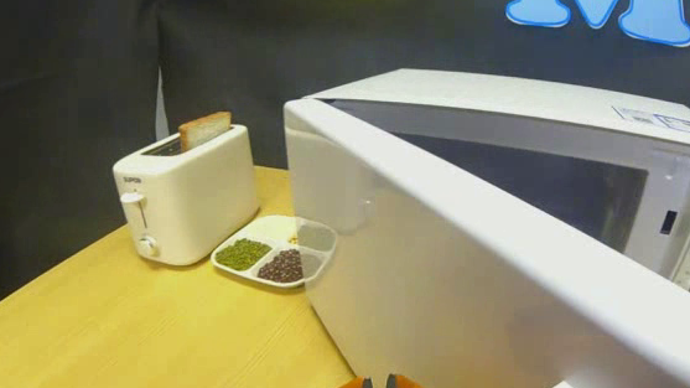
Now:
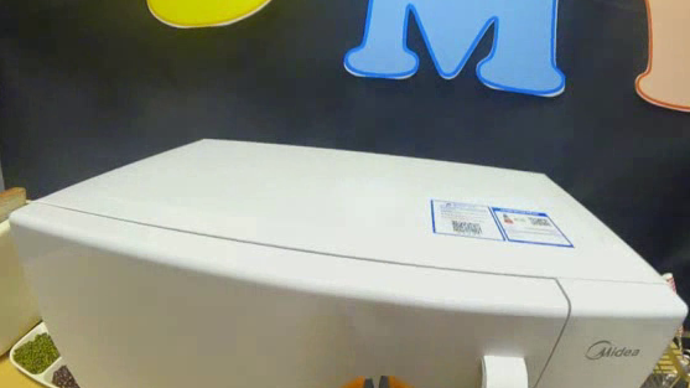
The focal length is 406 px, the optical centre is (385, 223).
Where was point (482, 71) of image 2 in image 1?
[624, 23]
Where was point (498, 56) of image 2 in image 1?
[636, 11]
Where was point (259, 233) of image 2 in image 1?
[522, 110]
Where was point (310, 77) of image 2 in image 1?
[474, 25]
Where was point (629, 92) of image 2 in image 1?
out of view
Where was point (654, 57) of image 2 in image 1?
out of view
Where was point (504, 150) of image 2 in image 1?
[649, 93]
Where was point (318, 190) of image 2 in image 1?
[537, 97]
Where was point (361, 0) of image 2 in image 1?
out of view
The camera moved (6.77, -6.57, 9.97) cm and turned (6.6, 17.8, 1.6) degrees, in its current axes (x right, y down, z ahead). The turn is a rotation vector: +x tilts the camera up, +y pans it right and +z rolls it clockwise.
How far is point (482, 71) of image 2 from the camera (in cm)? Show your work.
In image 1: (624, 23)
Lens distortion: too large to triangulate
Depth ≈ 55.5 cm
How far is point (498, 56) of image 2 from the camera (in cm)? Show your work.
In image 1: (636, 11)
Lens distortion: too large to triangulate
Depth ≈ 54.3 cm
